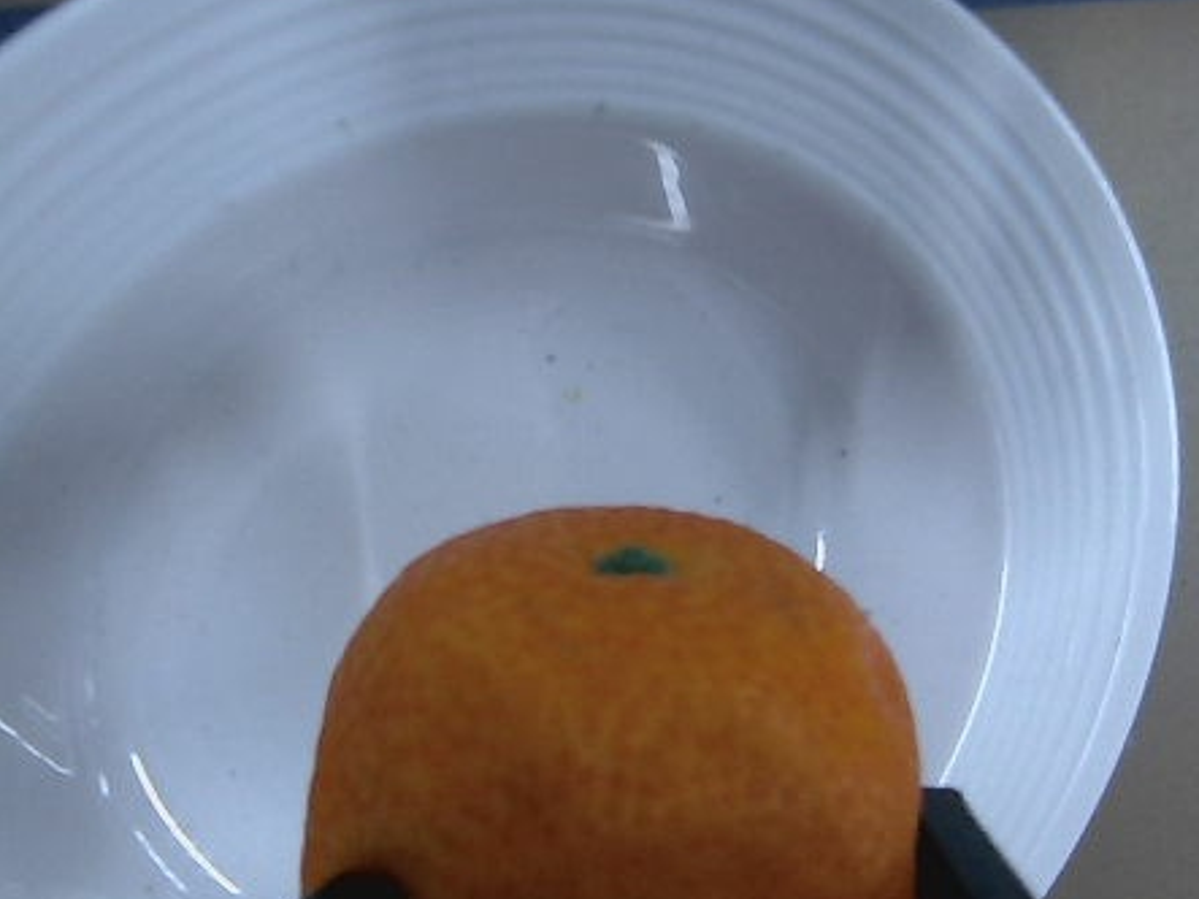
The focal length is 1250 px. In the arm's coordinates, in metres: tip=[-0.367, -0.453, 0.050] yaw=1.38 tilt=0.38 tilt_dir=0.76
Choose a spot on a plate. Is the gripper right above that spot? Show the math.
Plate: pixel (437, 201)
Spot straight below the gripper: (496, 648)
Offset right in the image ≈ -0.012 m
Offset up in the image ≈ 0.079 m
Image right, in the arm's axes = (cos(yaw), sin(yaw)) = (cos(1.38), sin(1.38)) = (0.190, 0.982)
Image up, in the arm's axes = (-sin(yaw), cos(yaw)) = (-0.982, 0.190)
Move = offset right · image right + offset up · image up = -0.012 · (0.190, 0.982) + 0.079 · (-0.982, 0.190) = (-0.080, 0.003) m
Goal = tip + move = (-0.367, -0.453) + (-0.080, 0.003) = (-0.447, -0.450) m
Distance to move = √((-0.080)² + 0.003²) = 0.080 m
Lined up (within 0.02 m)? 0.080 ≥ 0.02, so no
